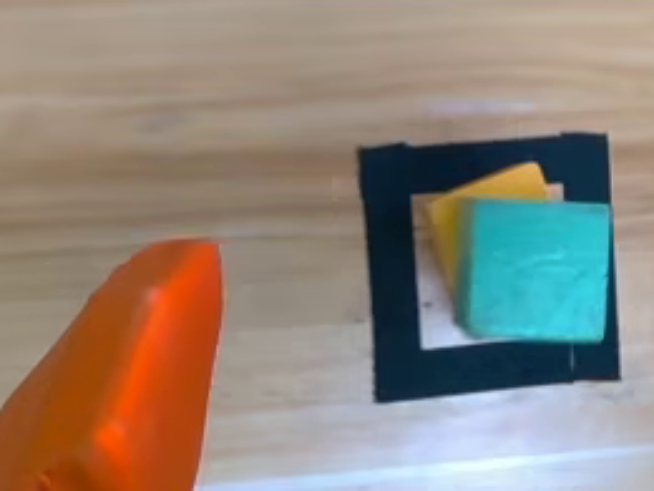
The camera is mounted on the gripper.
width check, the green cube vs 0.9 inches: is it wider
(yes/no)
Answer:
yes
